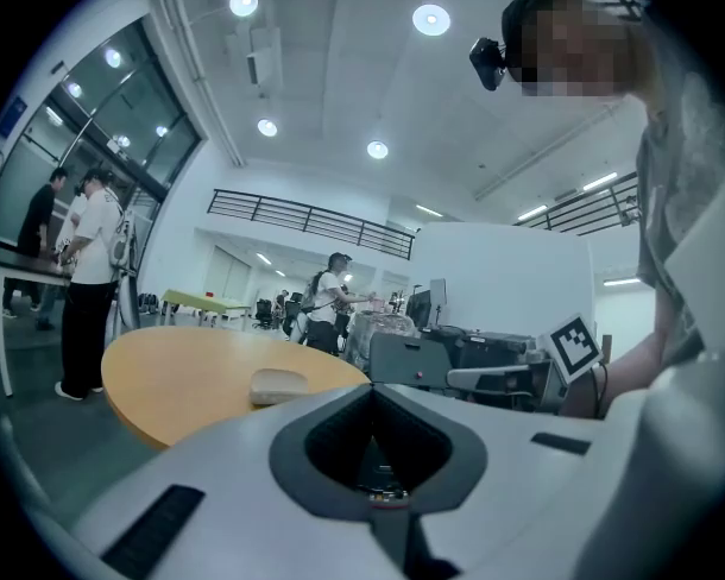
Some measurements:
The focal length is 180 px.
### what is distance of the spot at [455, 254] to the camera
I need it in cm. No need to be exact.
The spot at [455, 254] sits about 296 centimeters away.

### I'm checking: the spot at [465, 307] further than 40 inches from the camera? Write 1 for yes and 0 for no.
1

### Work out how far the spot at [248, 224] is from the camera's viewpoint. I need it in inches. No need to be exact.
Approximately 166 inches.

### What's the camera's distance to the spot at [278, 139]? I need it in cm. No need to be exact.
403 centimeters, roughly.

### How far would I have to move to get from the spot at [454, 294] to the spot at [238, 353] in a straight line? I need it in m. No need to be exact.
The distance is about 2.93 meters.

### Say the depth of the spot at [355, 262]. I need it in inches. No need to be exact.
Somewhere near 177 inches.

